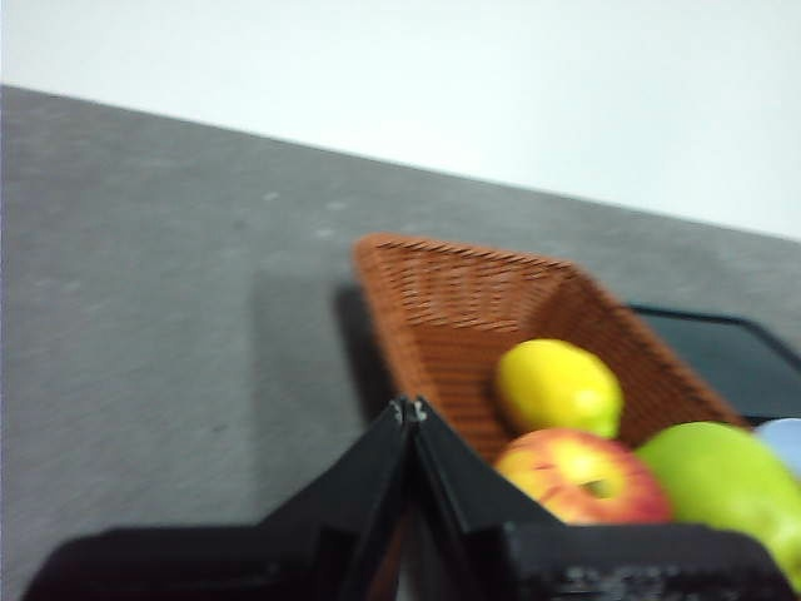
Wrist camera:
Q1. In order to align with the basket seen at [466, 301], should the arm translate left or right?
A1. right

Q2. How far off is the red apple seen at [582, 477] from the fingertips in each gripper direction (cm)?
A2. 6.7 centimetres to the right / 6.9 centimetres down / 6.7 centimetres forward

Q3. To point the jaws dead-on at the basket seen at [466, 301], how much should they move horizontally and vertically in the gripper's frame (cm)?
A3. 4.3 centimetres to the right / 7.9 centimetres down

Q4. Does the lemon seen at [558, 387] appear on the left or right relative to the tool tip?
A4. right

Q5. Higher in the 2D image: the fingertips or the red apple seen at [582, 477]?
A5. the fingertips

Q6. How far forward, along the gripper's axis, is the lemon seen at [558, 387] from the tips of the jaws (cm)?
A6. 15.5 centimetres

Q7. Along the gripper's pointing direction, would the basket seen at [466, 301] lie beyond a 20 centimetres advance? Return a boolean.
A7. true

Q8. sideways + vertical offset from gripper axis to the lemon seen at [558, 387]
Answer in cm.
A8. 8.0 centimetres to the right / 7.9 centimetres down

